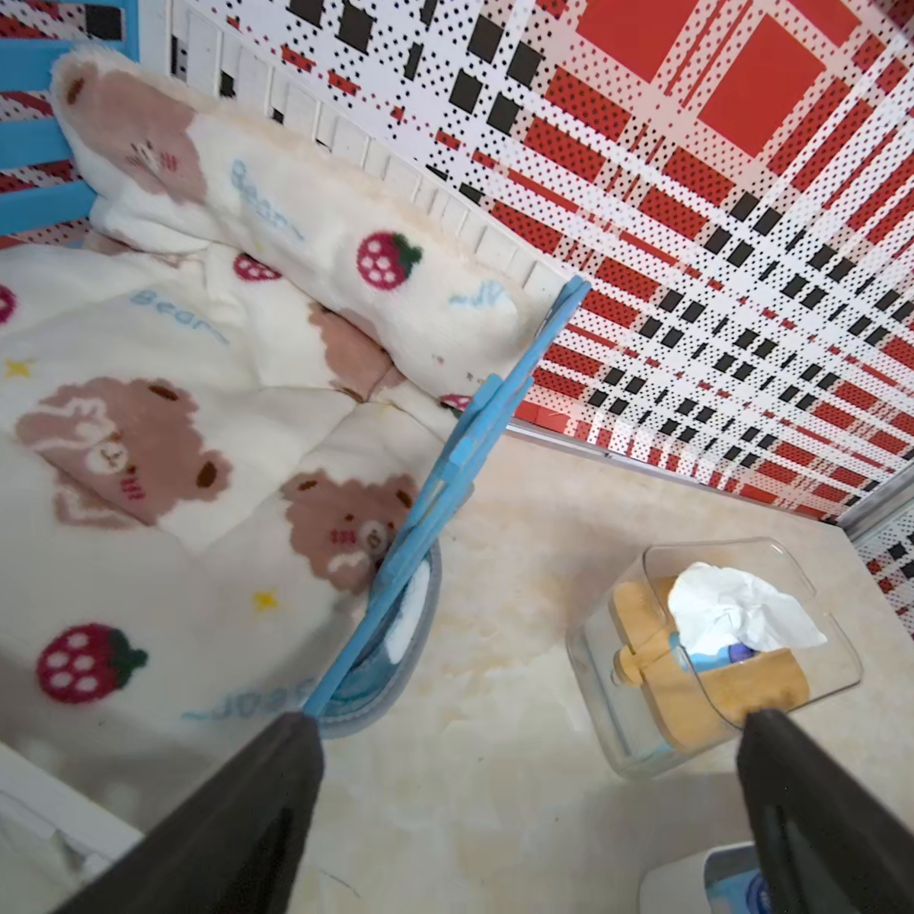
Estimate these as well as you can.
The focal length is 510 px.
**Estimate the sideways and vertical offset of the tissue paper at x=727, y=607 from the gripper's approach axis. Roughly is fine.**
right by 15 cm, down by 18 cm

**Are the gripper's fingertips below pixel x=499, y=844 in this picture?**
no

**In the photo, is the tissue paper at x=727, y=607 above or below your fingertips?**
above

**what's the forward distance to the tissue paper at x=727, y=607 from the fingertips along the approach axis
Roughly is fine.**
23 cm

